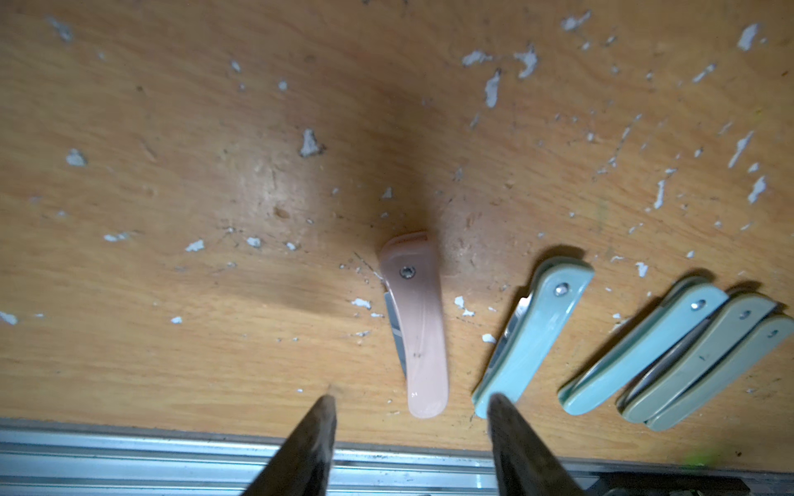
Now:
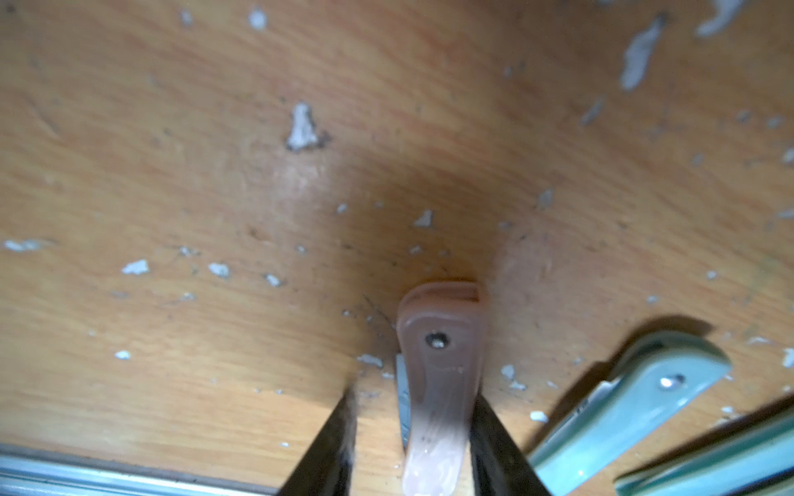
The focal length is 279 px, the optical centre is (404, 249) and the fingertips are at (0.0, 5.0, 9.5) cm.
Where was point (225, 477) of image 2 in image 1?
[249, 433]
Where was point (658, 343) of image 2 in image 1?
[550, 264]
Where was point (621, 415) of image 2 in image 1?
[537, 321]
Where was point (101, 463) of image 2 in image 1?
[145, 432]
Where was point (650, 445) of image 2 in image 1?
[574, 355]
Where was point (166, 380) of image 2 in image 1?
[208, 339]
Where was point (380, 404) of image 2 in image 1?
[371, 342]
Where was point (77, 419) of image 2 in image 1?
[132, 387]
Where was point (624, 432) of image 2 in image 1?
[542, 336]
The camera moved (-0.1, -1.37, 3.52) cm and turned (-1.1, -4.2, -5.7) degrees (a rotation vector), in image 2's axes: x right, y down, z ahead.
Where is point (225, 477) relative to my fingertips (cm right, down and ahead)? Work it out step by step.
In image 1: (249, 433)
Lens distortion: small
Corrected for the turn = (249, 433) rotated by (1.1, 4.2, 5.7) degrees = (260, 404)
Parallax in y = 404 − 477 = -73 px
Pixels from centre = 404 − 249 = 155 px
Depth = (focal length × move down − pixels from centre × move ahead) ÷ parallax = (279 × (-1.37) − 155 × 3.52) ÷ (-73) = (-382.23 − 545.6) ÷ (-73) = -927.83 ÷ (-73) = 12.7 cm
Right of the camera ≈ -8.2 cm
Down from the camera ≈ 9.8 cm
From the fingertips = (right, down, depth) − fingertips = (-8.2, 9.8, 12.7) − (0.0, 5.0, 9.5) = (-8.2, 4.8, 3.2) cm
Would closing now pinch that exact spot? no
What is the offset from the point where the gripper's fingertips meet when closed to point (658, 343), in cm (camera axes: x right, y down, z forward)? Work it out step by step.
In image 1: (550, 264)
Lens distortion: small
Corrected for the turn = (550, 264) rotated by (1.1, 4.2, 5.7) degrees = (575, 275)
Parallax in x = 575 − 658 = -83 px
Pixels from centre = 575 − 404 = 171 px
Depth = (focal length × move right − pixels from centre × move ahead) ÷ parallax = (279 × (-0.1) − 171 × 3.52) ÷ (-83) = (-27.9 − 601.92) ÷ (-83) = -629.82 ÷ (-83) = 7.6 cm
Right of the camera ≈ 6.9 cm
Down from the camera ≈ 2.4 cm
From the fingertips = (right, down, depth) − fingertips = (6.9, 2.4, 7.6) − (0.0, 5.0, 9.5) = (6.9, -2.6, -1.9) cm
Would closing now pinch that exact spot? no
